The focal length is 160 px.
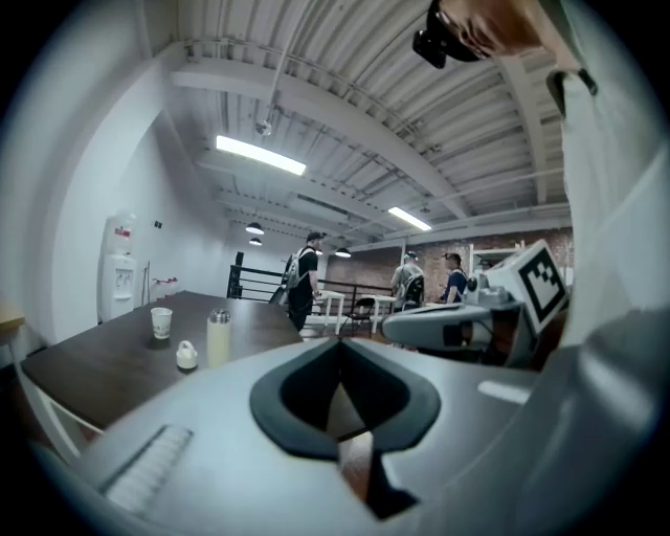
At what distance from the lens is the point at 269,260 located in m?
5.51

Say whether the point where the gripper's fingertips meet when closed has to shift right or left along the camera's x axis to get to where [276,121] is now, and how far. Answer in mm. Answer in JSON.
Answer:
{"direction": "left", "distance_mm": 794}

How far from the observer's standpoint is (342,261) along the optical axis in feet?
20.67

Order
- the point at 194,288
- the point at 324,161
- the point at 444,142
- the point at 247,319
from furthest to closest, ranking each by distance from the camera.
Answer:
the point at 194,288 → the point at 324,161 → the point at 444,142 → the point at 247,319

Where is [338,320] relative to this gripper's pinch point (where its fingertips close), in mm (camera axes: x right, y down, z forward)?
(43, 972, 2653)

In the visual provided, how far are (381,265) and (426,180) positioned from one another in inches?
131.49

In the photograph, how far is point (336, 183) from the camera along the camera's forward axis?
299.3cm

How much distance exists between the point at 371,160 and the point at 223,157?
8.668 ft

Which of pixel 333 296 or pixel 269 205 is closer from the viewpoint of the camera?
pixel 333 296

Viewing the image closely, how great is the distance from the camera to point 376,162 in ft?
7.33

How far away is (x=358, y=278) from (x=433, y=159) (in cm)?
444.8

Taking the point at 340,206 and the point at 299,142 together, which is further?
the point at 340,206

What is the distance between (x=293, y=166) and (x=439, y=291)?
3880 millimetres

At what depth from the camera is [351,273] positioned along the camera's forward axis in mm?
5948

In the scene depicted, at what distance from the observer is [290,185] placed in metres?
2.84

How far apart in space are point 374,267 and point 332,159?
12.299 ft

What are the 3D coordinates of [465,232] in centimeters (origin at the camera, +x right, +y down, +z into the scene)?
(298.7, -72.7, 301.8)

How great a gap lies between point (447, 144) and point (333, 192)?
7.496 feet

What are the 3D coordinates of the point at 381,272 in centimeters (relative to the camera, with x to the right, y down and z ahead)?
(148.2, 27.1, 500.0)

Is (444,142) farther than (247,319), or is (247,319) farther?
(444,142)

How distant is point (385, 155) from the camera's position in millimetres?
1654

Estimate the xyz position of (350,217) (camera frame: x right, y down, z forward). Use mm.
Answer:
(394, -1303, 4241)

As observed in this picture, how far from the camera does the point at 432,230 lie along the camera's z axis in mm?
3761

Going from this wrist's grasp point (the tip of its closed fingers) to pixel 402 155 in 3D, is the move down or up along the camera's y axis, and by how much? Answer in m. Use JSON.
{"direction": "up", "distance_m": 1.469}

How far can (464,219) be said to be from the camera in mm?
2647

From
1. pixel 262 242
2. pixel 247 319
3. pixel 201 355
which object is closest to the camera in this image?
pixel 201 355

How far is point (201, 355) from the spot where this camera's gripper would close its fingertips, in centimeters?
53.6
